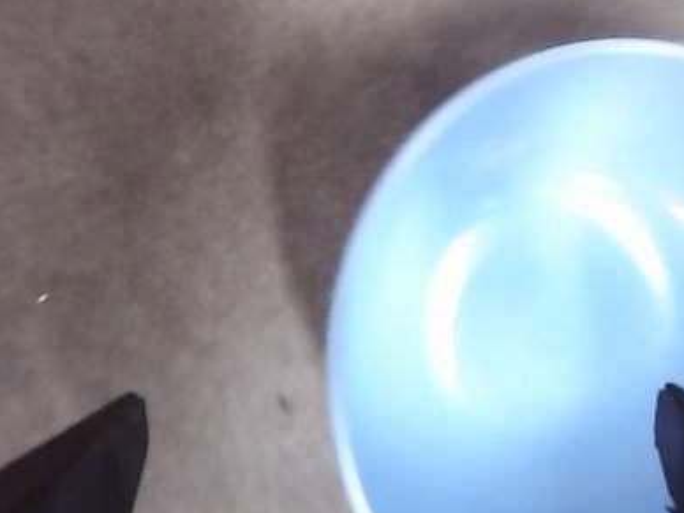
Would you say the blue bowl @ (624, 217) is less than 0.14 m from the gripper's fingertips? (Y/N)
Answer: Y
